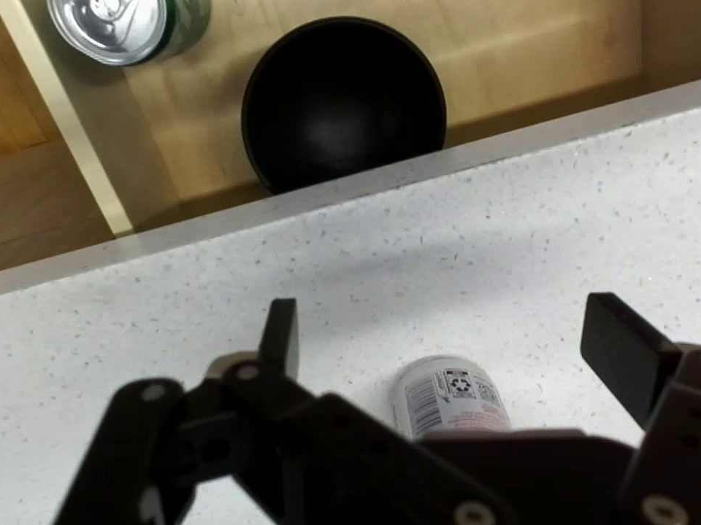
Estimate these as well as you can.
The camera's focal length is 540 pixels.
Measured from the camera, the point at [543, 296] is 27 centimetres away.
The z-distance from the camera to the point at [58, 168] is 69 centimetres.
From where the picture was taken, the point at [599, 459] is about 9 centimetres away.
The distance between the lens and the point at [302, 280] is 26 centimetres.
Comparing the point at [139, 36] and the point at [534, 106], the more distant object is the point at [534, 106].
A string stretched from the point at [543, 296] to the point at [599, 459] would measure 19 centimetres.
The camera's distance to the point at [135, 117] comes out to 35 centimetres.
